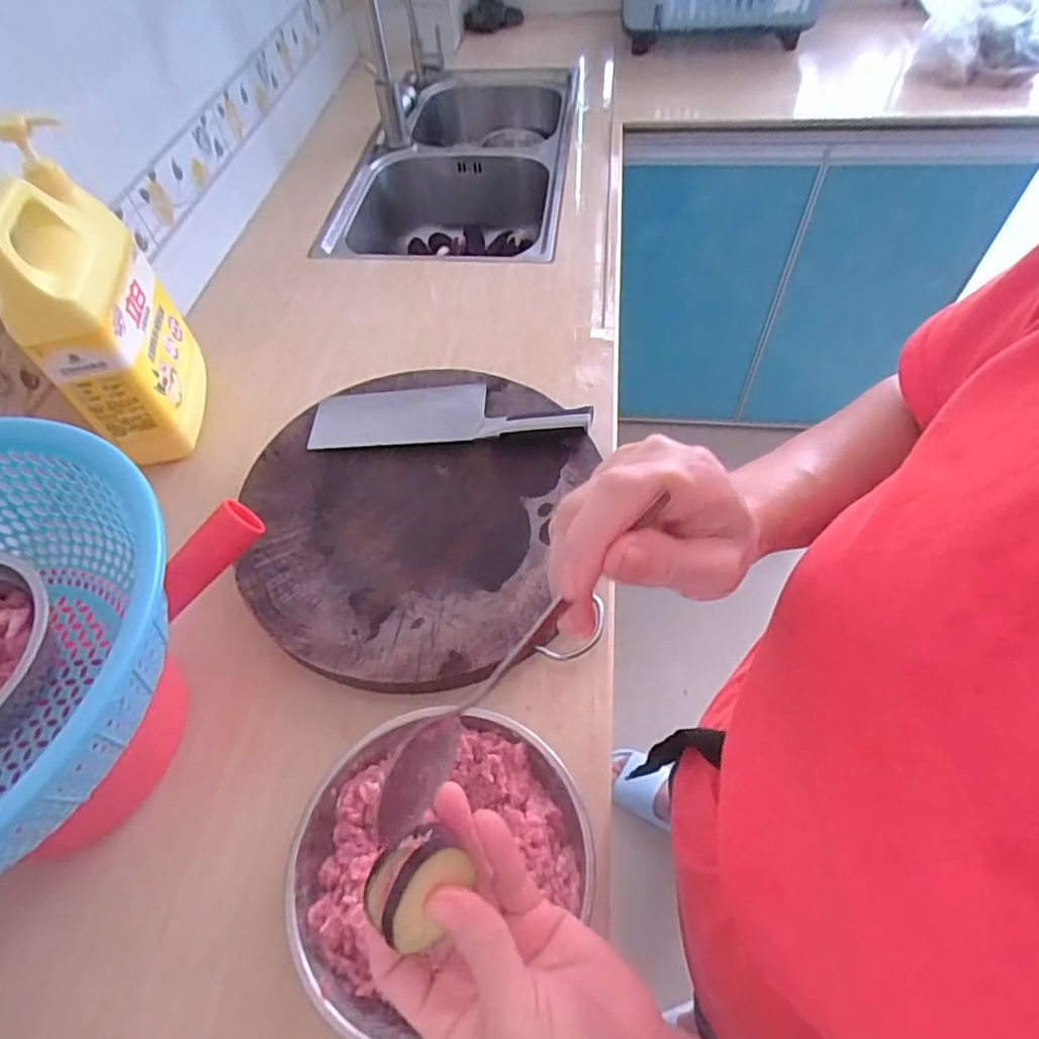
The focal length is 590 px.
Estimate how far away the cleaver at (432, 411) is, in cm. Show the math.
Opposite edges: (310, 429), (592, 408)
Real span ~ 29.9 cm
Span in the image = sqrt((592 - 310)**2 + (429 - 408)**2) = 283 px
Distance = focal length * real span / span in the image = 590 * 29.9 / 283 = 62.3 cm
